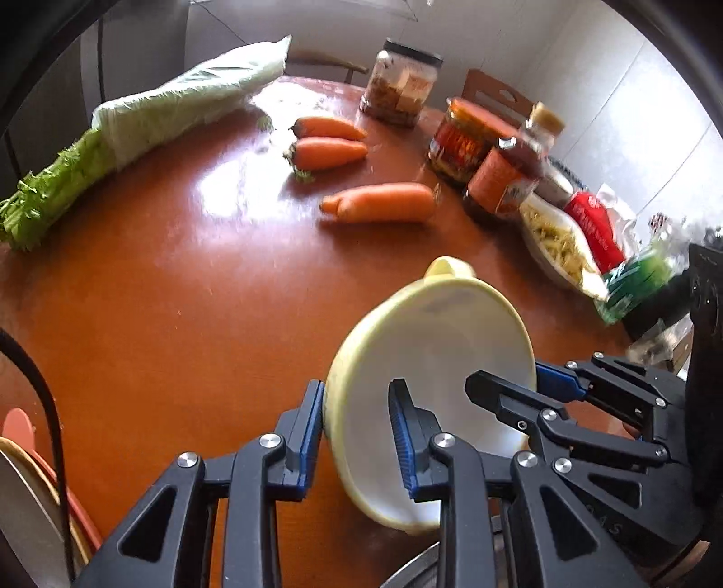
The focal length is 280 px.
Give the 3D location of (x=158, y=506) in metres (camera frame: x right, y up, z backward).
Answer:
(-0.053, -0.051, -0.046)

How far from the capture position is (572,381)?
11.2 cm

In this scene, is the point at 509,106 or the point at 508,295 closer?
the point at 508,295

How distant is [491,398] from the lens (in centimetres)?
12.1

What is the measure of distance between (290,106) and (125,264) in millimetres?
324

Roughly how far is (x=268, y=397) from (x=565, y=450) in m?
0.143

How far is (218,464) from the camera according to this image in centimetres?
6.9

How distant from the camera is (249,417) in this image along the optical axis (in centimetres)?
13.1

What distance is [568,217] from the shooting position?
319mm

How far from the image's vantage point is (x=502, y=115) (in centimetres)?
81.2

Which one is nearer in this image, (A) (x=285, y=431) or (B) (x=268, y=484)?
(B) (x=268, y=484)

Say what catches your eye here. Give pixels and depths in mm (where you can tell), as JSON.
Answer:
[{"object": "metal bowl", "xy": [415, 569]}, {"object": "brown round table", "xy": [180, 317], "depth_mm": 143}, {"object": "pale yellow bowl", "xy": [433, 344], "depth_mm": 131}]

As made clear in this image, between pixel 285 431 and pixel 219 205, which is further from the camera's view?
pixel 219 205

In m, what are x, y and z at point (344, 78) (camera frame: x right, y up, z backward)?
(-0.057, 0.965, -0.821)

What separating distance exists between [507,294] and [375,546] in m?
0.229

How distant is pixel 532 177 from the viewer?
208 mm

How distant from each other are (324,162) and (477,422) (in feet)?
0.788

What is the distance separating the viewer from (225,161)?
217mm
